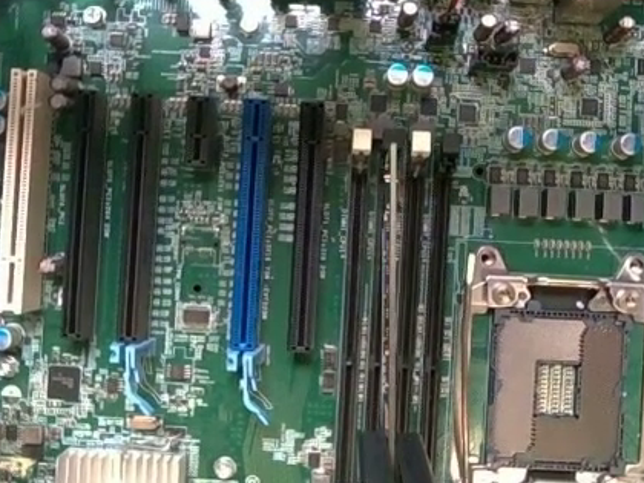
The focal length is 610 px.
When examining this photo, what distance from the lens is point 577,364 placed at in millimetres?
222

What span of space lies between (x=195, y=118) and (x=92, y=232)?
0.057 m

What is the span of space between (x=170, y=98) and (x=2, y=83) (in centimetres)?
6.4

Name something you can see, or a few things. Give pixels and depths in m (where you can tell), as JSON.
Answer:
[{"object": "bare processor socket", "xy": [560, 381], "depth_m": 0.224}, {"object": "ram", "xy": [390, 289]}]

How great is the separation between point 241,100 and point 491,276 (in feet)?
0.374

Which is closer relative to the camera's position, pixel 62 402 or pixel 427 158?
pixel 427 158

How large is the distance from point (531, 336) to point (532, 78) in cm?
9.7

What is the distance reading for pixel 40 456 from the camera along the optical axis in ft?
0.753

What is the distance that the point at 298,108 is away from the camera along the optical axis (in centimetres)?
22.7

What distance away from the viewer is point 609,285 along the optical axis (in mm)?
219

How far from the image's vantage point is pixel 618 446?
22.1 centimetres

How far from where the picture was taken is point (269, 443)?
0.227 metres

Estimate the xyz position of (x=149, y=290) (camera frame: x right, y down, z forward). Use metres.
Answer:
(-0.063, 0.018, 0.225)

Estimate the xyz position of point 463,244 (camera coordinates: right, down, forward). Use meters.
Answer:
(0.053, 0.001, 0.225)

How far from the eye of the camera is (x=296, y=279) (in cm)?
21.8

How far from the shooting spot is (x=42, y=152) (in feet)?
0.728
